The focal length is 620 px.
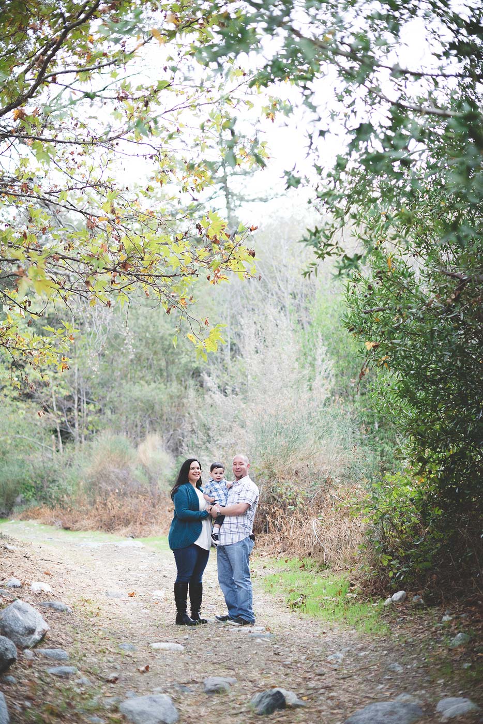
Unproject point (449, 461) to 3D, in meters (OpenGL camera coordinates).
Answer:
(1.89, -0.90, -5.60)

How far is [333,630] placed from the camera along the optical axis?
6082 mm

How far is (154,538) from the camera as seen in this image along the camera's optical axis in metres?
13.2

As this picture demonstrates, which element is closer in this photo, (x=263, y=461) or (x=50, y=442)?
(x=263, y=461)

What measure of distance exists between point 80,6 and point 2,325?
12.8ft

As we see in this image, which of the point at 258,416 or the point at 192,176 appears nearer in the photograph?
the point at 192,176

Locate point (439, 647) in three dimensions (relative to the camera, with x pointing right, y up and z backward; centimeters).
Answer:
(156, -225, -485)

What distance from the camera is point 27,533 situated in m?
14.3

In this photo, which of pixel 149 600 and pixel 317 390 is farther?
pixel 317 390

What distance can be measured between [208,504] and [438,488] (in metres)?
2.41

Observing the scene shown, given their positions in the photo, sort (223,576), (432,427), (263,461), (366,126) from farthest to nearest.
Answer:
(263,461), (223,576), (432,427), (366,126)

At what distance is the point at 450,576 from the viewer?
5.91m

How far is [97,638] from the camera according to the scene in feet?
18.2

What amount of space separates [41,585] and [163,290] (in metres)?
3.67

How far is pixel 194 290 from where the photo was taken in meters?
22.7

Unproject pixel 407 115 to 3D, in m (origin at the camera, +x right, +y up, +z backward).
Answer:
(1.04, 1.54, -3.84)

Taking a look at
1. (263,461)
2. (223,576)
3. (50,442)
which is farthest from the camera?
(50,442)

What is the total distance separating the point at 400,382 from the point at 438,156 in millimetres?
2306

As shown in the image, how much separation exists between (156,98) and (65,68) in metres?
0.95

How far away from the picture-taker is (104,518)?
14812mm

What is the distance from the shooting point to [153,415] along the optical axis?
22.0 m

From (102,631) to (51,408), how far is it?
14508 millimetres

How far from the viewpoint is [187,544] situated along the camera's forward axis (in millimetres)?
6383
